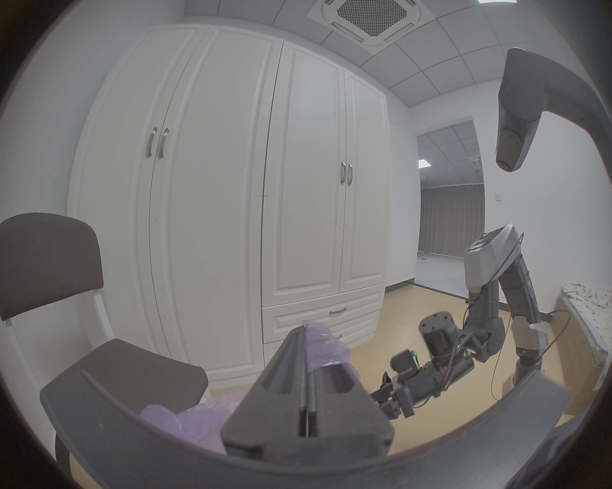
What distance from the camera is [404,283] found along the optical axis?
2196mm

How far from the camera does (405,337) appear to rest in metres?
1.039

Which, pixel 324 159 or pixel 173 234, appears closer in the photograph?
pixel 173 234

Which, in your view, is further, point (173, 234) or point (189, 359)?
point (189, 359)

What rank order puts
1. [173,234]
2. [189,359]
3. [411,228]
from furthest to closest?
[411,228]
[189,359]
[173,234]

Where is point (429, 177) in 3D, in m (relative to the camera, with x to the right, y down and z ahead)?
(4.247, -2.303, 4.573)

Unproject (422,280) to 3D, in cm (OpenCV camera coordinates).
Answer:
(199.4, 60.4, 242.3)

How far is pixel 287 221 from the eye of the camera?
651mm

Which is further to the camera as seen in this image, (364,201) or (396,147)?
(396,147)

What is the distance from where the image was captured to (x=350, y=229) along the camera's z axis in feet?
2.666

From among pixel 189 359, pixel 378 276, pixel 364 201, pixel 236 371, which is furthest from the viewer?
pixel 378 276

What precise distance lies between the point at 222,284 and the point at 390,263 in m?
1.964

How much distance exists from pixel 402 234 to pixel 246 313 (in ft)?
6.960

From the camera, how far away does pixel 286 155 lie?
612 mm

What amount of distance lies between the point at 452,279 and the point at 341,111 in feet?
10.716

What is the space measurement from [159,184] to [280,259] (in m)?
0.522

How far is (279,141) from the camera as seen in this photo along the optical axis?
1.935ft

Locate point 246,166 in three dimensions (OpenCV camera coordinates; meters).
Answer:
(-0.216, -0.288, 0.548)

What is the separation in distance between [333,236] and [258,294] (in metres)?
0.420

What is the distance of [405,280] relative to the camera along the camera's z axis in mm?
2212

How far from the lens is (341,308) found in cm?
84.0

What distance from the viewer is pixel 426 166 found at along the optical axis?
388.0cm

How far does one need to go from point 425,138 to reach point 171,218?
4430 mm
